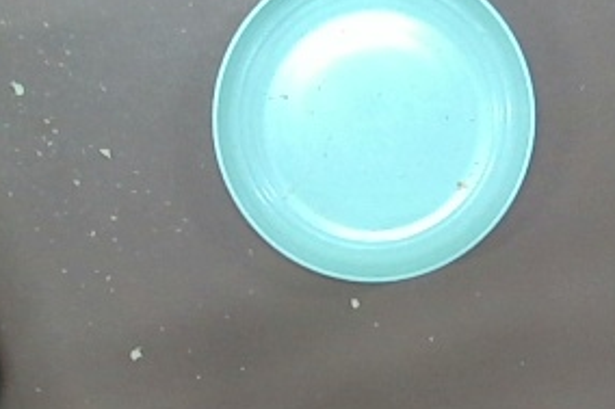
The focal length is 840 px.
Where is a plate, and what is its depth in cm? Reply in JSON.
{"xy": [373, 100], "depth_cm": 52.9}
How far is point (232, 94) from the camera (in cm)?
51.5
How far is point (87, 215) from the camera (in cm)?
54.2
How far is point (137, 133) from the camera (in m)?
0.531
